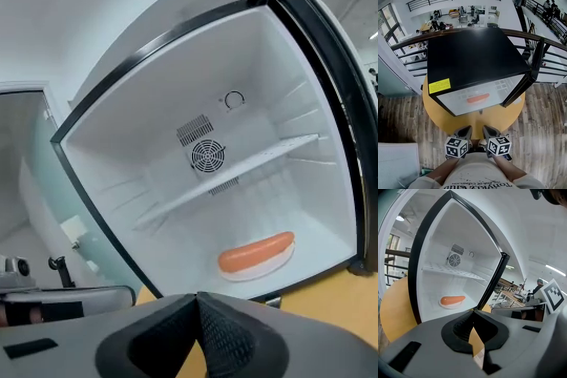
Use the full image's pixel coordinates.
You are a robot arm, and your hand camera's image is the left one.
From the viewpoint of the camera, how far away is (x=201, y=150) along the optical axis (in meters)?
0.404

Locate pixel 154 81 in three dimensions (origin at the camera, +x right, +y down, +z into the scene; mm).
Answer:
(-56, -170, 229)

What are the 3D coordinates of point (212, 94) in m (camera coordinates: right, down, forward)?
(0.054, -0.233, 0.363)

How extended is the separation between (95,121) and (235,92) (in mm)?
314

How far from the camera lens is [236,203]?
42.5 cm

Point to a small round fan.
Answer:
(208, 157)

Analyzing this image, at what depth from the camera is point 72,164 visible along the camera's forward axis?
24.6cm

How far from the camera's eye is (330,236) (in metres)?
0.241

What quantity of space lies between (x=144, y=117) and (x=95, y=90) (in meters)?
0.127

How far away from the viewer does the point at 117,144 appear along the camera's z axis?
0.346 meters

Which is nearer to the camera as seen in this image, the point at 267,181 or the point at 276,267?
the point at 276,267

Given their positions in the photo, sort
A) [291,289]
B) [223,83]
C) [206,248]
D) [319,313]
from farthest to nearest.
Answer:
[206,248] > [223,83] > [291,289] > [319,313]

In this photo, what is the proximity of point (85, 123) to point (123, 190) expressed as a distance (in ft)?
0.491

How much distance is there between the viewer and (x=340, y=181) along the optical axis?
0.184m

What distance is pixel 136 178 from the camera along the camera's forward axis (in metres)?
0.401

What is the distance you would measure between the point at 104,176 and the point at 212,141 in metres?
0.261

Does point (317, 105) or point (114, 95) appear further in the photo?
point (114, 95)

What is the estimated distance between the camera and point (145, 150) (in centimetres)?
43.2
